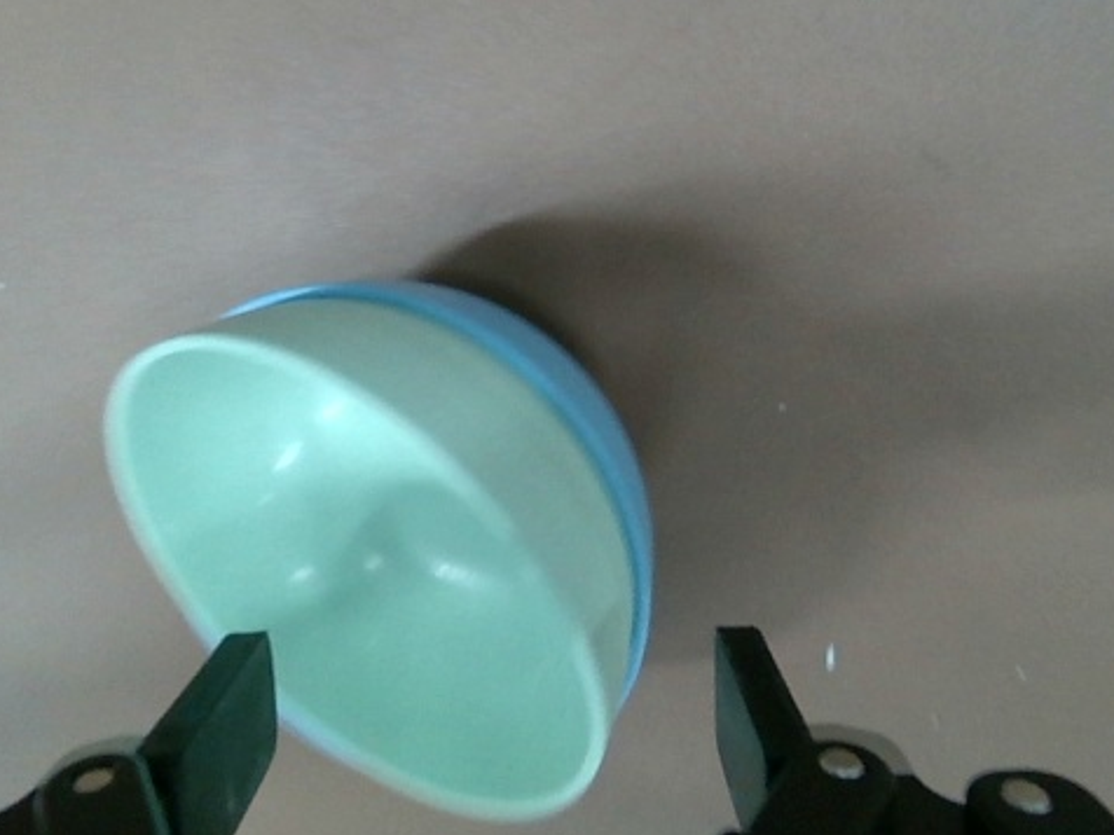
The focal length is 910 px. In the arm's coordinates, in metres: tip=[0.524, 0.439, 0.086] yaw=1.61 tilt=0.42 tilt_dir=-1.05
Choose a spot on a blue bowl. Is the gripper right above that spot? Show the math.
Blue bowl: at (602, 443)
Where the gripper would land: (632, 455)
Offset right in the picture: about 0.007 m (as if seen from straight overhead; perspective puts the point's pixel left of the landing spot)
Offset up in the picture: about 0.026 m
Picture right, in the arm's axes = (cos(yaw), sin(yaw)) = (cos(1.61), sin(1.61)) = (-0.039, 0.999)
Picture up, in the arm's axes = (-sin(yaw), cos(yaw)) = (-0.999, -0.039)
Move = offset right * picture right + offset up * picture up = 0.007 * (-0.039, 0.999) + 0.026 * (-0.999, -0.039) = (-0.026, 0.006) m
New position = tip + move = (0.524, 0.439) + (-0.026, 0.006) = (0.498, 0.445) m
Distance to move = sqrt((-0.026)^2 + 0.006^2) = 0.027 m
Lined up (within 0.02 m)? 0.027 >= 0.02, so no
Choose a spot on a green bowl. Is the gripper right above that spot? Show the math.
Green bowl: at (373, 548)
Where the gripper would land: (632, 455)
Offset right in the picture: about -0.064 m
Offset up in the picture: about -0.025 m
Picture right, in the arm's axes = (cos(yaw), sin(yaw)) = (cos(1.61), sin(1.61)) = (-0.039, 0.999)
Picture up, in the arm's axes = (-sin(yaw), cos(yaw)) = (-0.999, -0.039)
Move = offset right * picture right + offset up * picture up = -0.064 * (-0.039, 0.999) + (-0.025) * (-0.999, -0.039) = (0.027, -0.063) m
New position = tip + move = (0.524, 0.439) + (0.027, -0.063) = (0.551, 0.376) m
Distance to move = sqrt(0.027^2 + (-0.063)^2) = 0.069 m
Lined up (within 0.02 m)? 0.069 >= 0.02, so no
